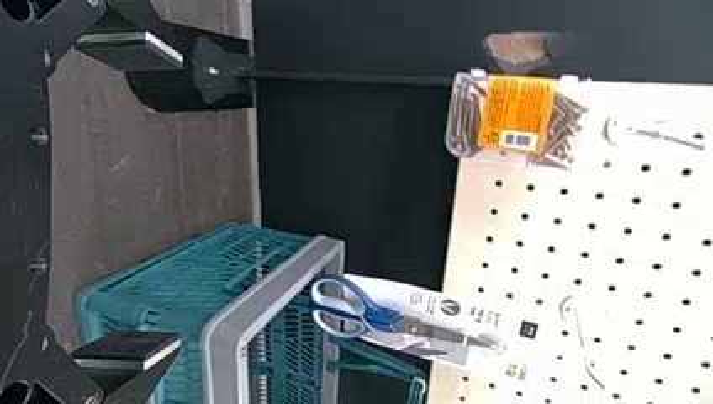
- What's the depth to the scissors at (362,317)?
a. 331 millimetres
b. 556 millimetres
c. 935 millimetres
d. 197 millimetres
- a. 331 millimetres
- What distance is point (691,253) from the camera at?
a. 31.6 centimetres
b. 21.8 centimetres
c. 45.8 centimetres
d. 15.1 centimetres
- a. 31.6 centimetres
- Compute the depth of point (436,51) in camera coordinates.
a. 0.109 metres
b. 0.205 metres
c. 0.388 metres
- c. 0.388 metres
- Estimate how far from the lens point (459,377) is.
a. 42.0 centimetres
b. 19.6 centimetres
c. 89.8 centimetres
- a. 42.0 centimetres
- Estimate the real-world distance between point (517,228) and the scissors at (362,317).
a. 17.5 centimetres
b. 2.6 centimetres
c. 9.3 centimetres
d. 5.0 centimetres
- a. 17.5 centimetres
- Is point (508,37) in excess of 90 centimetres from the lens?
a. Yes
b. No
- b. No
